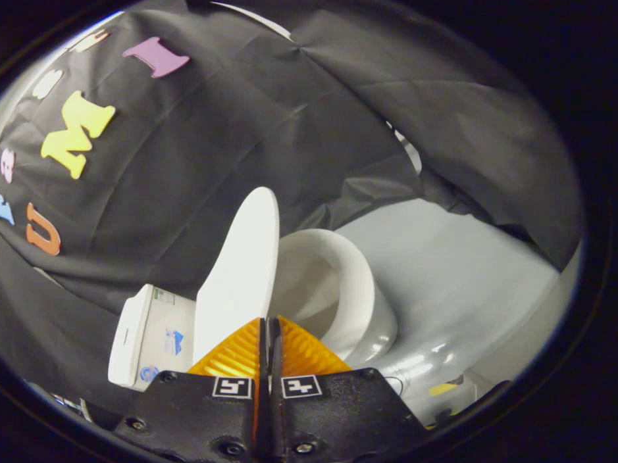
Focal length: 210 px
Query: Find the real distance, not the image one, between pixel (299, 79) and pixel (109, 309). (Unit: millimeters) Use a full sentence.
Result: Between pixel (299, 79) and pixel (109, 309), the distance is 1785 mm.
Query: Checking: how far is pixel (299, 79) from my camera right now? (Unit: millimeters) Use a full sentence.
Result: Judging by eye, pixel (299, 79) is 587 mm from the camera.
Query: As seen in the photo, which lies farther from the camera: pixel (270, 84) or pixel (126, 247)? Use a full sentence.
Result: Of the pair pixel (270, 84) and pixel (126, 247), the one farther out is pixel (126, 247).
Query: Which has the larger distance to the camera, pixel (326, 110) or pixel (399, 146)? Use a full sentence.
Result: Given pixel (326, 110) and pixel (399, 146), the farther one from the lens is pixel (399, 146).
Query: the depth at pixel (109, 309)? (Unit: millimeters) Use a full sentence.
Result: Pixel (109, 309) sits 810 mm from the camera.
